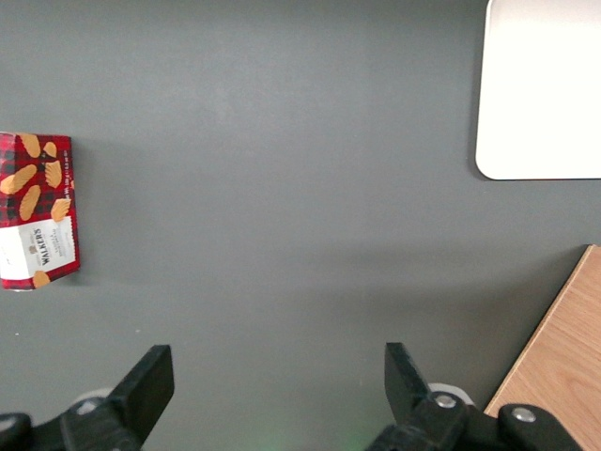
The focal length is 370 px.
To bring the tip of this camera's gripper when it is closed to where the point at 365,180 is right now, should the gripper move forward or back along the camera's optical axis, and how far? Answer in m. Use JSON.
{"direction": "forward", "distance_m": 0.390}

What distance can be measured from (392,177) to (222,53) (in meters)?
0.308

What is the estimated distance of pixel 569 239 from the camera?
1.850ft

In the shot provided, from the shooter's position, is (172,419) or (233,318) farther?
(172,419)

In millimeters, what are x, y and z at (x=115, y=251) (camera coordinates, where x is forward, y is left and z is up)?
(588, 303, -34)

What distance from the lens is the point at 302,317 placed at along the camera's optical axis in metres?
0.604

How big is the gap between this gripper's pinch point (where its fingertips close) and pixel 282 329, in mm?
460

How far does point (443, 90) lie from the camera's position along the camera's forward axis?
52.2 cm

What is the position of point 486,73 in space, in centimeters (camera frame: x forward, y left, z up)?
(51.4, -26.1, 22.3)

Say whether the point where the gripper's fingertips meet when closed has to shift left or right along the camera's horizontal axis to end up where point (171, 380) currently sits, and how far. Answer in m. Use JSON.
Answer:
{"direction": "left", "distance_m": 0.041}

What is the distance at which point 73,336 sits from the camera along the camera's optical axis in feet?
2.043

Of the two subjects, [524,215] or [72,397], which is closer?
[524,215]

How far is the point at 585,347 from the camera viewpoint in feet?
1.575

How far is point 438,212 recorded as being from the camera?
0.560 meters

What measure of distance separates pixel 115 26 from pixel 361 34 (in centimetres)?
34.9

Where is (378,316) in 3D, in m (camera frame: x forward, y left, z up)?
(0.600, -0.125, -0.141)

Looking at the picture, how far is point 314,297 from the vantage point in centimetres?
59.6

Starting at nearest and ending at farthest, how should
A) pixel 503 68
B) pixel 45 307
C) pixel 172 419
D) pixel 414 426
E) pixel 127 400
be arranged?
pixel 414 426 → pixel 127 400 → pixel 503 68 → pixel 45 307 → pixel 172 419

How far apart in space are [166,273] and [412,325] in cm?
41.4

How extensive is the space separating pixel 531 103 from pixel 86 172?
2.201ft

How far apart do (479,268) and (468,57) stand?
0.315 metres

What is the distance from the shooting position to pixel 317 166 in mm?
551

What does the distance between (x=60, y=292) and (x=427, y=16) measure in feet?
2.337

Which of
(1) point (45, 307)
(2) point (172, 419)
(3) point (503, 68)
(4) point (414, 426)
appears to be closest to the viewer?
(4) point (414, 426)

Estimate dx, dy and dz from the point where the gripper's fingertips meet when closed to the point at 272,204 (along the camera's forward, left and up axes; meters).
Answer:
(0.401, 0.035, 0.093)

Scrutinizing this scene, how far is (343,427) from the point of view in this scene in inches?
25.47

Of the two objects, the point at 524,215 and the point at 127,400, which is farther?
the point at 524,215
